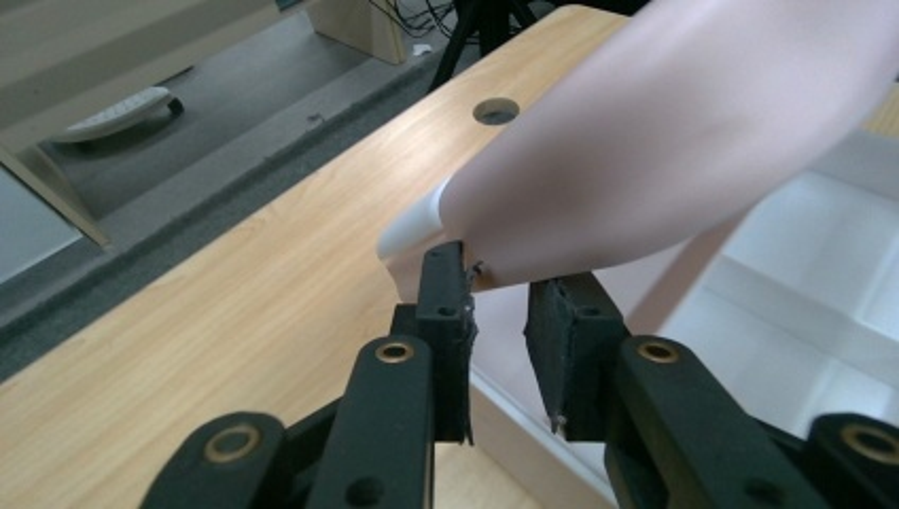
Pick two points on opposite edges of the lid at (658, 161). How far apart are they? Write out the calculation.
Real span: about 3.3 cm
Edge pixels: (585, 62), (707, 227)
Apparent span = sqrt((707 - 585)^2 + (227 - 62)^2) = 205 px
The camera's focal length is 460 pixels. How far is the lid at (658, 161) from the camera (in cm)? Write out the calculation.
Depth = focal length * real span / apparent span = 460 * 3.3 / 205 = 7.4 cm
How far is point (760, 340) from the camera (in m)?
0.29
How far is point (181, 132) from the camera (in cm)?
161.3
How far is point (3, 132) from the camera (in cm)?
103.8
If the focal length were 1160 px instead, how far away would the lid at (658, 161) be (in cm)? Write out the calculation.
Depth = focal length * real span / apparent span = 1160 * 3.3 / 205 = 18.7 cm
